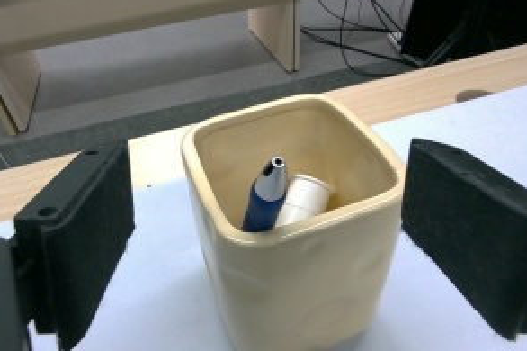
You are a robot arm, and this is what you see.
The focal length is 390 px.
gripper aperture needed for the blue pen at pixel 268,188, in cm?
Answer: 1.1 cm
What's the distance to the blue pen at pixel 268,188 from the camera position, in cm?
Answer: 12.3 cm
